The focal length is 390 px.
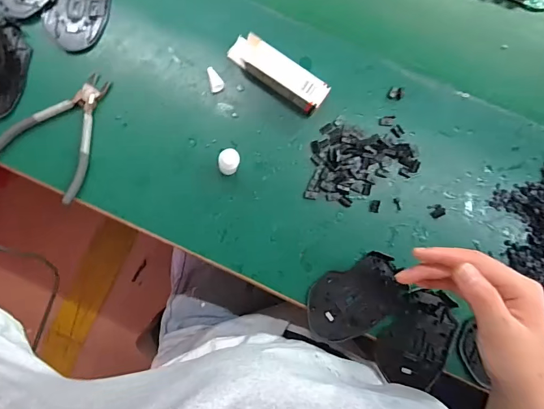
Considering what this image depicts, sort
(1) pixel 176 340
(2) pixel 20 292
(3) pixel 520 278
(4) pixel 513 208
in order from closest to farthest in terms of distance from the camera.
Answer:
(3) pixel 520 278
(4) pixel 513 208
(1) pixel 176 340
(2) pixel 20 292

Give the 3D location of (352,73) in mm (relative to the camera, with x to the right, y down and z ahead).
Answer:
(92, -156, 477)

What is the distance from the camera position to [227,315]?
0.56 meters

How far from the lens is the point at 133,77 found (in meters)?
0.43

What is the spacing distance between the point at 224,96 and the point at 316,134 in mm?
117

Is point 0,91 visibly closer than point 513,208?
Yes

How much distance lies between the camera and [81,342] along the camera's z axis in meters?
1.11

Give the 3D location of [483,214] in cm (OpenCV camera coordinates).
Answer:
(23.7, 1.2, 48.3)

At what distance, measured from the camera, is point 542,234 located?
483 mm

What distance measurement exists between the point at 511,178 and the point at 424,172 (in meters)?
0.10

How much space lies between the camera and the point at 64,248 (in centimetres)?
110.6

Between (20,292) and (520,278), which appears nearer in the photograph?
(520,278)

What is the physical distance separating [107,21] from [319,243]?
14.16 inches

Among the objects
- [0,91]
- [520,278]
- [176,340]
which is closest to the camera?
[520,278]

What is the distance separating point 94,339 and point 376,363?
0.97 m

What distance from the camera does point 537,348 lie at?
318mm

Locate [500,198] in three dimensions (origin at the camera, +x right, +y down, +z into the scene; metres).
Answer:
(0.256, -0.007, 0.484)

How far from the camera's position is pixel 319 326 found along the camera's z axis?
0.44 metres

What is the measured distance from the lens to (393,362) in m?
0.46

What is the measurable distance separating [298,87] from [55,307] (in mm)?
1061

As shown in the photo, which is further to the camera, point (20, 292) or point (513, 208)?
point (20, 292)

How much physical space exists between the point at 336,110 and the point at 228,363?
0.999ft

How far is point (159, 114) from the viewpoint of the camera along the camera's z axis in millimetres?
435
